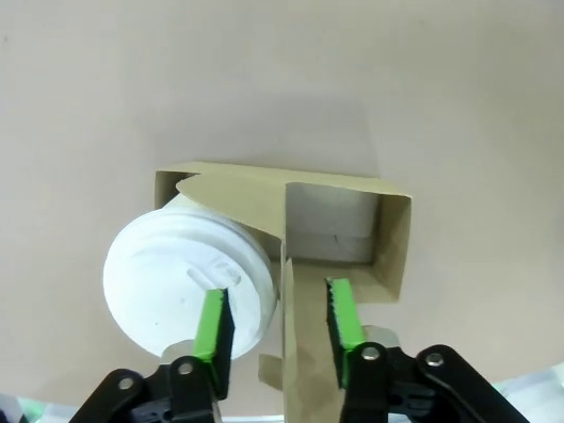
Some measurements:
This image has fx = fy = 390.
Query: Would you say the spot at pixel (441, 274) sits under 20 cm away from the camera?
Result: no
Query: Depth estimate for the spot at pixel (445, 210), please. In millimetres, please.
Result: 351 mm
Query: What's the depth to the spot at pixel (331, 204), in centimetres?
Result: 34.8 cm
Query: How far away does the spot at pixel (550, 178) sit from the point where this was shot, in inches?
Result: 13.6 in
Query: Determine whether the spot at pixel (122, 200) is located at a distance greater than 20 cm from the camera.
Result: yes
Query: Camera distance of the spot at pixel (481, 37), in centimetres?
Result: 31.6 cm
